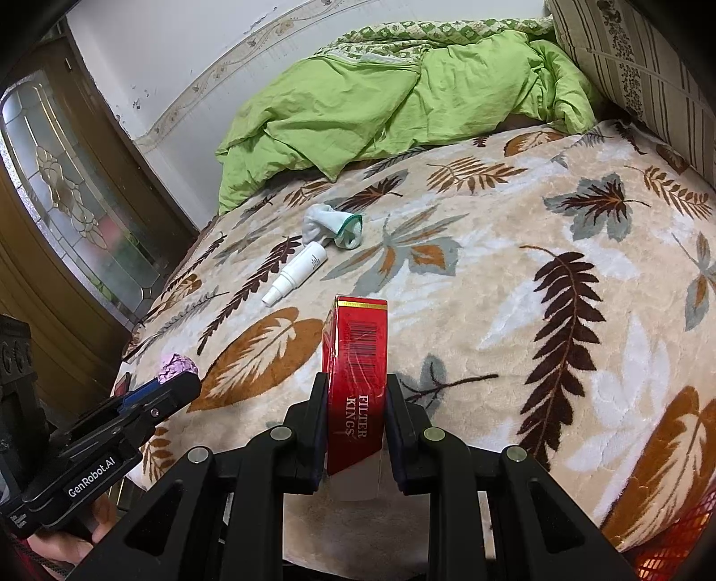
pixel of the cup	not in frame
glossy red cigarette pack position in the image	(x=356, y=358)
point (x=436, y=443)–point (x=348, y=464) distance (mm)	41
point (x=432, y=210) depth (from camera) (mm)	322
